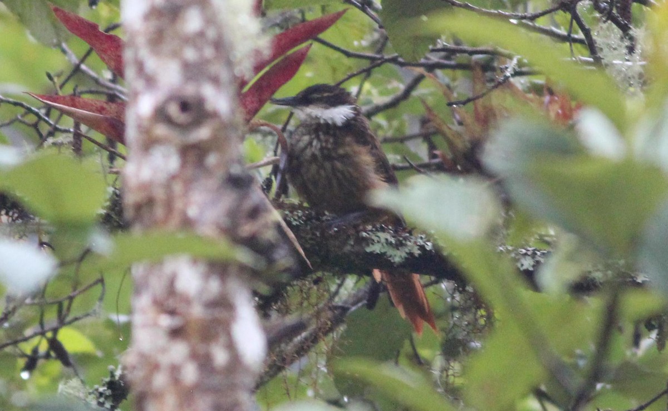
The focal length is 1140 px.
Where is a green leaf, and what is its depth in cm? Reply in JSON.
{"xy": [535, 56], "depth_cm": 55.9}
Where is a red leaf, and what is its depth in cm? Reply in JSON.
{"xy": [296, 37], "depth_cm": 83.9}
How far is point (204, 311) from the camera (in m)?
0.581
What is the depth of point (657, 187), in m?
0.536
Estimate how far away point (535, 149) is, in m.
0.558
